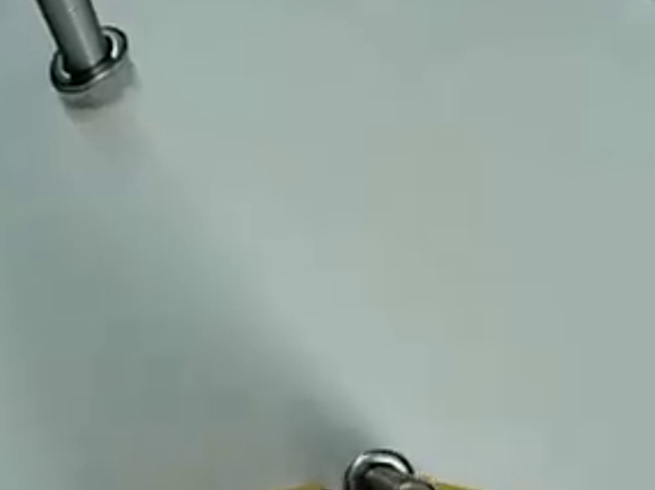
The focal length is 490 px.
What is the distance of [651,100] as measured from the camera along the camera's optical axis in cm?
20.6

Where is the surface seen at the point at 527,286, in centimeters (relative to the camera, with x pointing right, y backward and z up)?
(7.0, -16.0, -1.4)

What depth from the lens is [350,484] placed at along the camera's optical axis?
126mm

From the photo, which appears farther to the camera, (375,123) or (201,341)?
(375,123)

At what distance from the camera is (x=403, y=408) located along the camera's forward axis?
142 millimetres

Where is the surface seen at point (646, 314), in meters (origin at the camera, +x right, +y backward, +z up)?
(0.123, -0.157, -0.025)

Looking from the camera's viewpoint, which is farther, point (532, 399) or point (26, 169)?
point (26, 169)

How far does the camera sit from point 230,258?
6.32 inches

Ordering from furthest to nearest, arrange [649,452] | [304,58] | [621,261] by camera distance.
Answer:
[304,58], [621,261], [649,452]

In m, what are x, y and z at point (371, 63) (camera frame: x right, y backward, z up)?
(0.018, -0.200, 0.079)

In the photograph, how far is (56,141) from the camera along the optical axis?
180 millimetres

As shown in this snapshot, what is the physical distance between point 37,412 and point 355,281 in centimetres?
11.8

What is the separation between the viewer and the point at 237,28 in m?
0.208

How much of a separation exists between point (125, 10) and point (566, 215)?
231 millimetres

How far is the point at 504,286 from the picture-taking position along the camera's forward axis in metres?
0.159

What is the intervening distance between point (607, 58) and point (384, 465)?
230 mm

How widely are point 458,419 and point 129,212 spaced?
0.134 meters

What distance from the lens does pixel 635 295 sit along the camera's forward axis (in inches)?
6.29

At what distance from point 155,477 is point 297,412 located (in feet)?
0.163

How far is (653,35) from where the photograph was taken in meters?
0.232

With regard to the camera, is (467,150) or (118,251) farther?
(467,150)

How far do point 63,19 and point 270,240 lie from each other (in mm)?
119

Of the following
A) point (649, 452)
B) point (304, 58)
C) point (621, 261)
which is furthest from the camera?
point (304, 58)
